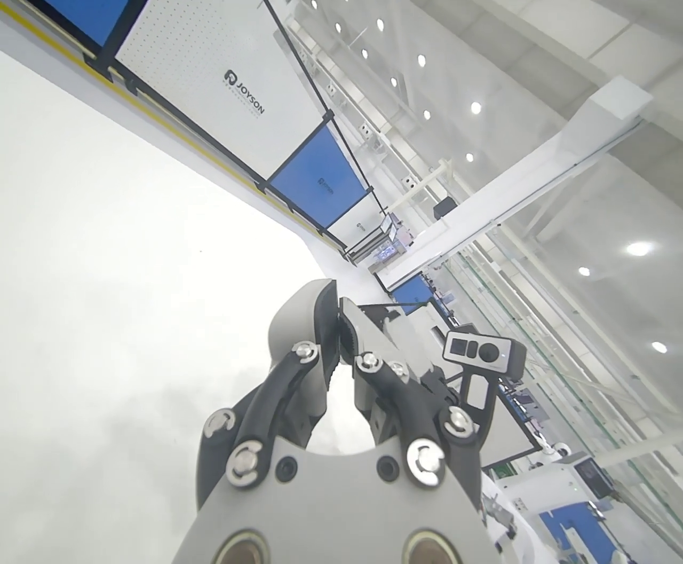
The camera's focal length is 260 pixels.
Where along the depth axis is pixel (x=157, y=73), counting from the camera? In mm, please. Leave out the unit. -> 1420
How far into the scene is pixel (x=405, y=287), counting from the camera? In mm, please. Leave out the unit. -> 3621
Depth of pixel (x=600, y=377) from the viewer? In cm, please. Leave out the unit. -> 385.7
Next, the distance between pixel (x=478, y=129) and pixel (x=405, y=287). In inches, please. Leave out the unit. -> 96.5
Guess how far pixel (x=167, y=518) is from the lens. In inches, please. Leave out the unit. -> 5.8
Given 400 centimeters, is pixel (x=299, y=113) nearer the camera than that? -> Yes
